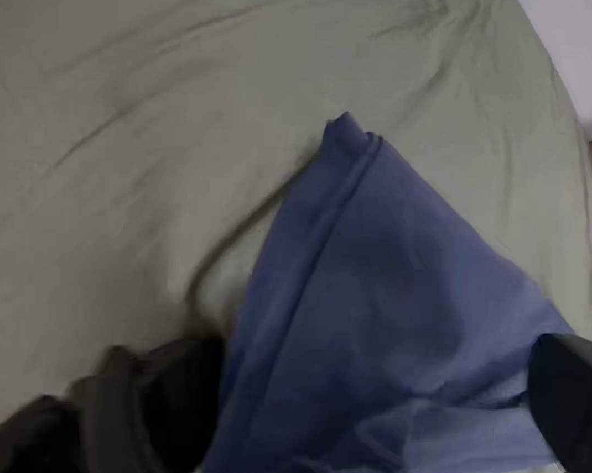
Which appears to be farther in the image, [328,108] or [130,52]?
[328,108]

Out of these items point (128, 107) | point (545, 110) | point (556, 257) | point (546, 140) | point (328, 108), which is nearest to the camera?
point (128, 107)

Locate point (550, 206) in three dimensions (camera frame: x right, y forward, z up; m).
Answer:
(0.304, 0.291, 0.029)

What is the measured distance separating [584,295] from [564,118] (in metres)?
0.454

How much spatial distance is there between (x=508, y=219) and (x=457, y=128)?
8.9 cm

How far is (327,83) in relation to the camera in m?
0.126

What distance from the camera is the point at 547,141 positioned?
343 mm

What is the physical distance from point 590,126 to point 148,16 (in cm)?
144.3

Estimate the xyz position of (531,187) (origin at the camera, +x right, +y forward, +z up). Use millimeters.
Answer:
(238, 255, 46)

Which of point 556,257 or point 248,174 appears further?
point 556,257

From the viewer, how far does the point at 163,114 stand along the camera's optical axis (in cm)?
8.8

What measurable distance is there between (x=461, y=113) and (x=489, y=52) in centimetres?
17.2

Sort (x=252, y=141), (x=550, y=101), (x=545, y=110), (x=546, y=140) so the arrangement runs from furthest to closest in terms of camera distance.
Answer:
(x=550, y=101) → (x=545, y=110) → (x=546, y=140) → (x=252, y=141)

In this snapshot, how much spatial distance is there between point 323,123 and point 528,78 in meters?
0.475

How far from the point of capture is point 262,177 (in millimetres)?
103

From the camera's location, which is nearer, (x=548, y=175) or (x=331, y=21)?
(x=331, y=21)

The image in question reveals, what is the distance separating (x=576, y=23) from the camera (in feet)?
1.778

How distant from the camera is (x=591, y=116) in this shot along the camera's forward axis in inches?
30.22

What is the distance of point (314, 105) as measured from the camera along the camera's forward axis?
0.120 metres

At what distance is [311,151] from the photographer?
117 millimetres

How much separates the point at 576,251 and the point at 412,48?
16.65 inches

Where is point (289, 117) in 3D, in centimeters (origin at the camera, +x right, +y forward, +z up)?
(-0.4, 11.2, 4.4)

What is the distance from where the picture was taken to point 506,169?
222 millimetres
